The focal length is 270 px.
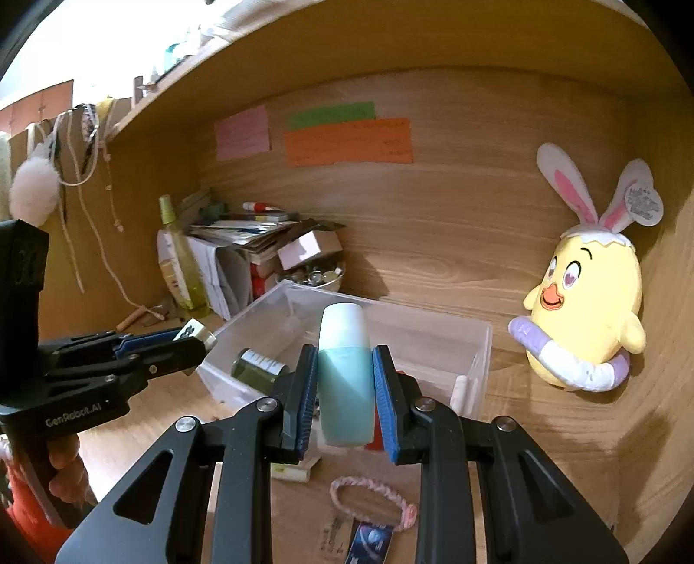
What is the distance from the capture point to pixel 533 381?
9.56 inches

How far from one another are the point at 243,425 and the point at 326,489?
17.3 cm

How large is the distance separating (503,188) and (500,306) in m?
0.175

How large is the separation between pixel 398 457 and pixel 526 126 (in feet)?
1.169

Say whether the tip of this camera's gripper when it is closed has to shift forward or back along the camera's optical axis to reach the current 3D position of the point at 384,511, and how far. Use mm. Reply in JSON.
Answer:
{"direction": "forward", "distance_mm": 28}

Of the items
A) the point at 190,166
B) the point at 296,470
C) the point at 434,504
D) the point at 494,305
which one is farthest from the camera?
the point at 190,166

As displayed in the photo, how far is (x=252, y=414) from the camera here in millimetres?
72

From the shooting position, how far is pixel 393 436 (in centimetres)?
7.1

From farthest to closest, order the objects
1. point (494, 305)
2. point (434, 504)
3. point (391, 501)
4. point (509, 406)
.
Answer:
1. point (494, 305)
2. point (509, 406)
3. point (391, 501)
4. point (434, 504)

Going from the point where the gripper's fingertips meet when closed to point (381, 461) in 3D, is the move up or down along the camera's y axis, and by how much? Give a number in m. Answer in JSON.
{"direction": "down", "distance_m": 0.115}

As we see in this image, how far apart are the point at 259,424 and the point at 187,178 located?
0.596 m

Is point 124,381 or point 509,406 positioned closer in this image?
point 124,381

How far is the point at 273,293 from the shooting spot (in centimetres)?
32.5

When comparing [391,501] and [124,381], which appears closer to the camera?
[124,381]

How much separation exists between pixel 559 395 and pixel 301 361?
0.303 meters

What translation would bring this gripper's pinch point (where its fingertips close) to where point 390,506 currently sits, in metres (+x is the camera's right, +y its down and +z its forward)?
(0.038, 0.139, 0.032)

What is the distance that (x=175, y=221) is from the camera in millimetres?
355

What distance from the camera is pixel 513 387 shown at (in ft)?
0.798

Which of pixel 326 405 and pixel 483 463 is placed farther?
pixel 326 405

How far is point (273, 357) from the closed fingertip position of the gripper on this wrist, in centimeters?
22.6

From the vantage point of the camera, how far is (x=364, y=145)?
1.108ft

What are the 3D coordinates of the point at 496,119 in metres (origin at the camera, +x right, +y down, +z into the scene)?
(0.188, -0.206, 0.238)

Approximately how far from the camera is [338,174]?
1.240 ft

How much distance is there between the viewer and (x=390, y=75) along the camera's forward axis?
0.266 meters

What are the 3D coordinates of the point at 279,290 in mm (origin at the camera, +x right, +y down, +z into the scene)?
(-79, 2, 335)

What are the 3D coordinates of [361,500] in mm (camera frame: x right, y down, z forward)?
(15, 173, 169)

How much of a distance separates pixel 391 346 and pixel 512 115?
12.79 inches
